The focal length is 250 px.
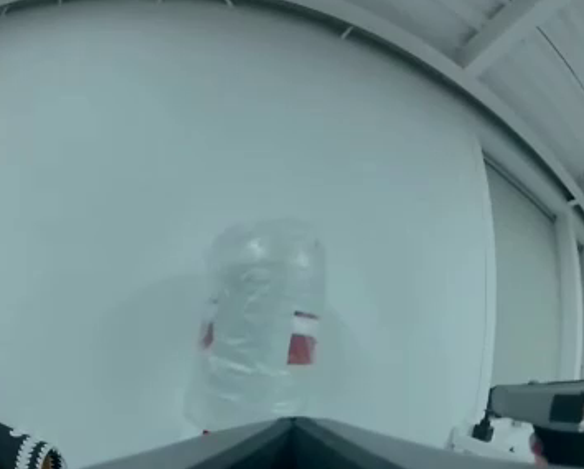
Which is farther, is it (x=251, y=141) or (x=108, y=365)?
(x=251, y=141)

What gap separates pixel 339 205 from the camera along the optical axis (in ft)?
2.918

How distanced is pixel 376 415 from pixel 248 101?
123.7 cm

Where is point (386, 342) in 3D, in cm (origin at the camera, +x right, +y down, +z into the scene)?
(33.0, 36.0, 76.1)

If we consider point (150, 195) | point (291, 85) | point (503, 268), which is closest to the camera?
point (150, 195)

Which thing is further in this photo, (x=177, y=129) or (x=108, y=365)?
(x=177, y=129)

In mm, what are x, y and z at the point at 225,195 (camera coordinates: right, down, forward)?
(-209, -126, 789)

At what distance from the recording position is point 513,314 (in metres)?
1.211

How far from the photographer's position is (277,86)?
3.339ft

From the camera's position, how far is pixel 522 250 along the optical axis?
145.5 centimetres

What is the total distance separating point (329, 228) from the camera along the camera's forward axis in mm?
847

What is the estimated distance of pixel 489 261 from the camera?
3.470 feet

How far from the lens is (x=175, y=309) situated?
633 millimetres

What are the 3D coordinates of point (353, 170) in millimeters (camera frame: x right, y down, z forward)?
(235, -250, 964)

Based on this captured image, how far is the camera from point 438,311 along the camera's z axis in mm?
865

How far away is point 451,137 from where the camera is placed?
1.273m

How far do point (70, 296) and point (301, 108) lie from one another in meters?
1.040

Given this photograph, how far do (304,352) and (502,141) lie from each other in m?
2.115

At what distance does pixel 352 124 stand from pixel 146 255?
36.70 inches

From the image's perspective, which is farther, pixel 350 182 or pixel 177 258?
pixel 350 182

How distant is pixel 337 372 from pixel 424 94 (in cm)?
156.4

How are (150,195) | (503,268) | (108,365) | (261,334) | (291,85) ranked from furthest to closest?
(503,268) → (291,85) → (150,195) → (108,365) → (261,334)

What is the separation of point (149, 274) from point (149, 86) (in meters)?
0.741
